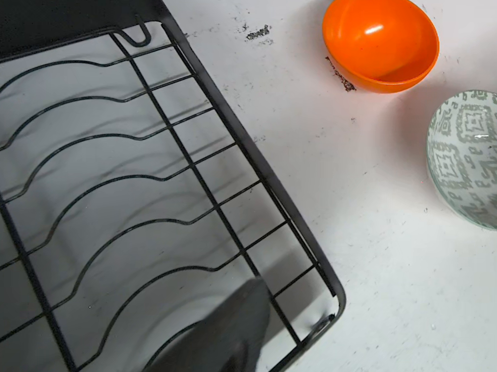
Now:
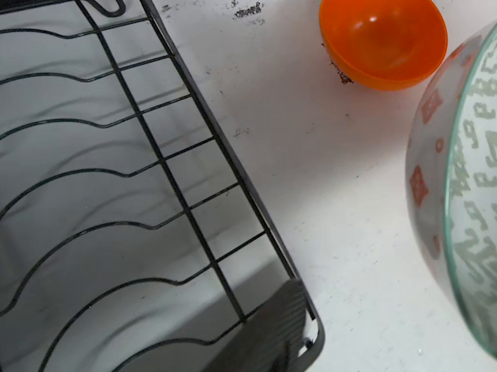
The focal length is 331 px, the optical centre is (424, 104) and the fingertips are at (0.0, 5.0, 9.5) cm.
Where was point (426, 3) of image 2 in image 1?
[418, 13]
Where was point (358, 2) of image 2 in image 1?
[356, 17]
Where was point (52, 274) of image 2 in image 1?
[102, 270]
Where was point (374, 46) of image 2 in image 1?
[373, 55]
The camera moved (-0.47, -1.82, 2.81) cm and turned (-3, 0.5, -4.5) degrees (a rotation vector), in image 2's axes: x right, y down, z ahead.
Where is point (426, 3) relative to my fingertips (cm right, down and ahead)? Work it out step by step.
Same point in image 1: (418, 13)
Lens distortion: small
Corrected for the turn = (418, 13) rotated by (3, -0.5, 4.5) degrees = (423, -6)
Parallax in y = -6 - 3 = -9 px, too small to triangulate
Depth ~ 31.8 cm
Right of the camera ~ 0.2 cm
Down from the camera ~ -9.2 cm
From the fingertips = (right, down, depth) - fingertips = (0.2, -9.2, 31.8) - (0.0, 5.0, 9.5) = (0.2, -14.2, 22.3) cm
Between the fingers? no
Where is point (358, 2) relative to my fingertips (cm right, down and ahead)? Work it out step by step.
Same point in image 1: (356, 17)
Lens distortion: small
Corrected for the turn = (356, 17) rotated by (3, -0.5, 4.5) degrees = (360, -7)
Parallax in y = -7 - 2 = -9 px, too small to triangulate
Depth ~ 30.5 cm
Right of the camera ~ -6.1 cm
Down from the camera ~ -8.9 cm
From the fingertips = (right, down, depth) - fingertips = (-6.1, -8.9, 30.5) - (0.0, 5.0, 9.5) = (-6.1, -13.9, 21.0) cm
Between the fingers? no
